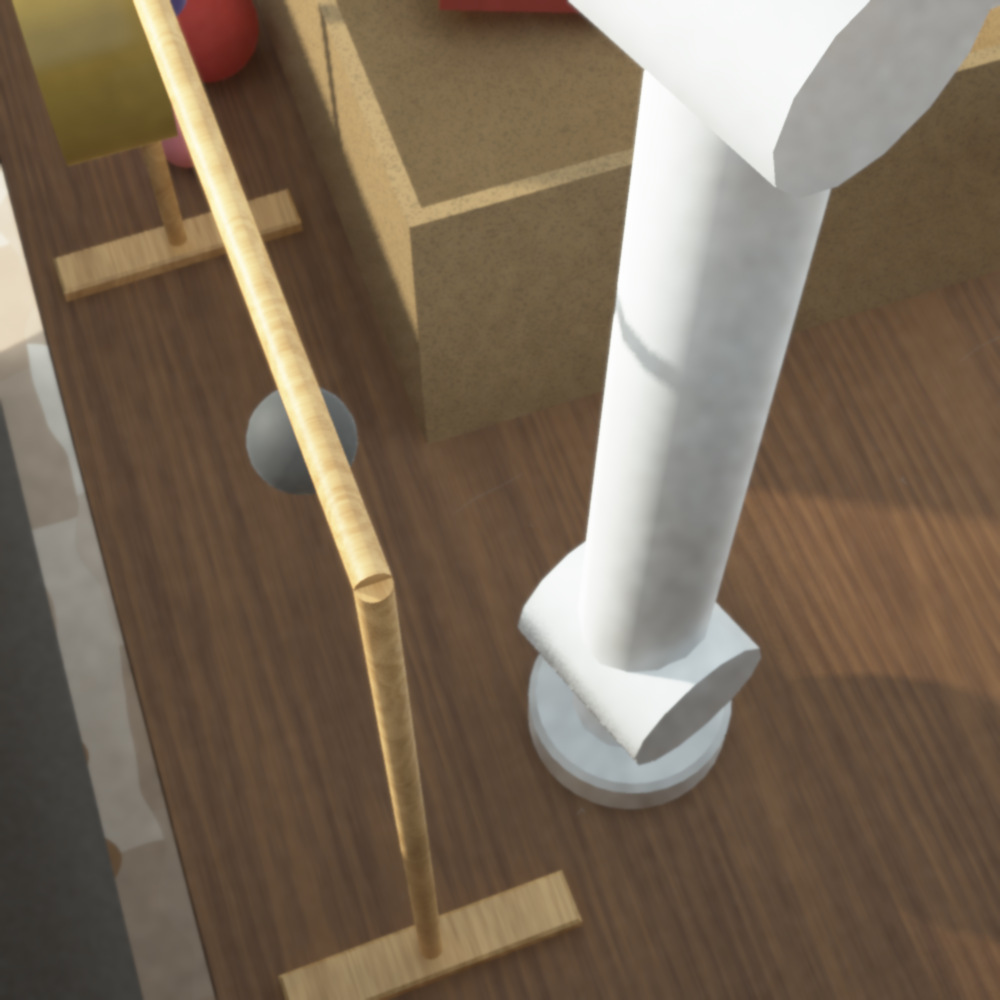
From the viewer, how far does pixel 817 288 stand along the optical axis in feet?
3.540

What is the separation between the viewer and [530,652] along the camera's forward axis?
3.324 ft

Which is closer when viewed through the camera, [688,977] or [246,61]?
[688,977]

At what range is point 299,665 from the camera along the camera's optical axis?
101.0 cm

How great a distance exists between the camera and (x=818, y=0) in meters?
0.450

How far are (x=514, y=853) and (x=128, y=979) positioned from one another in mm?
759

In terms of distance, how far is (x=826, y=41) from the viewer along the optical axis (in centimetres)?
44.8

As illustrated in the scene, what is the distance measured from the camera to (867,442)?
107.9 centimetres

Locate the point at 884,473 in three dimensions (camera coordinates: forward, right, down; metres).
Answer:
(1.068, 0.235, -0.016)

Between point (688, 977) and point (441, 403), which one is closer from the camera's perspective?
point (688, 977)

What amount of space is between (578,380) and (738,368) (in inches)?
17.94

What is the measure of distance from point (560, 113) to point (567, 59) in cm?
4.9

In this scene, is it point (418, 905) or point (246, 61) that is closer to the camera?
point (418, 905)

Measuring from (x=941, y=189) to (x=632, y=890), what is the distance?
1.461 ft

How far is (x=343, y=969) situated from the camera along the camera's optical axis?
0.915m

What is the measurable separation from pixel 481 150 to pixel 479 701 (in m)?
0.399

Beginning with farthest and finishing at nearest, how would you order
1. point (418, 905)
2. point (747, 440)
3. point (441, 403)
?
1. point (441, 403)
2. point (418, 905)
3. point (747, 440)

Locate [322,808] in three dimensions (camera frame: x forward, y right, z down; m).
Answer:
(0.969, -0.099, 0.171)

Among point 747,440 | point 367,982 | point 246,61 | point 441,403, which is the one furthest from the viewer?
point 246,61

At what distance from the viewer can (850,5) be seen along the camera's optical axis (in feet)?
1.466

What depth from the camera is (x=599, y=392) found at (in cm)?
109.7

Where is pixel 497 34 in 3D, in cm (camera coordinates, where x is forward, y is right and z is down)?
(123.4, -0.2, -32.9)

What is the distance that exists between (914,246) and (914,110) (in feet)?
1.895
